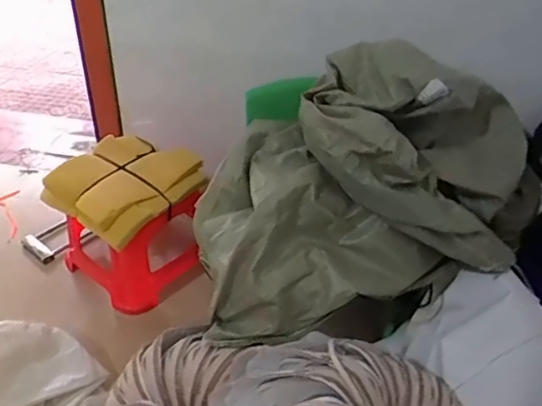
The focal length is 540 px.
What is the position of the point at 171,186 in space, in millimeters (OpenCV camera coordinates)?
(-227, -38, 1220)

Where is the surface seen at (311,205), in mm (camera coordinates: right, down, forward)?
(77, 5, 1025)

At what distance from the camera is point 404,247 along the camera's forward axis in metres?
1.045

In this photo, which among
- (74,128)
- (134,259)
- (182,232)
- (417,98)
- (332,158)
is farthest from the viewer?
(74,128)

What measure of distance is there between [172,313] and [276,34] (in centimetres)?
78.7

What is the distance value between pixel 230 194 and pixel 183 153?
0.282 meters

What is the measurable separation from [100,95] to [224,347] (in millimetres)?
912

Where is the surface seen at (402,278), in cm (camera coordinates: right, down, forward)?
(26.1, 15.0, 107.4)

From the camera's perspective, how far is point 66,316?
1300mm

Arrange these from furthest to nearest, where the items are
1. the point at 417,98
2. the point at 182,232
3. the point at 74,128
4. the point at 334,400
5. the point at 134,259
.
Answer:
1. the point at 74,128
2. the point at 182,232
3. the point at 134,259
4. the point at 417,98
5. the point at 334,400

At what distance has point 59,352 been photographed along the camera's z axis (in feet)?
3.562

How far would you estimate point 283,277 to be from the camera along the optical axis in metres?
1.005

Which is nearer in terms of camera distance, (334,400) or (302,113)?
(334,400)

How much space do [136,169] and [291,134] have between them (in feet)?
1.274

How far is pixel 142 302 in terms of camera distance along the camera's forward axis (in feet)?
4.167

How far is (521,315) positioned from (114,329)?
89.8cm

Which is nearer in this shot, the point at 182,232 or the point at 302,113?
the point at 302,113

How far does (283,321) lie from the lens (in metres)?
0.995

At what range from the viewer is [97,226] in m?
1.143

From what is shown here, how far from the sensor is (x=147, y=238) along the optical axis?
1.209 metres

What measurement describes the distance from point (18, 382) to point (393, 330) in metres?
0.779

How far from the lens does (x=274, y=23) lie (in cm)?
144.7
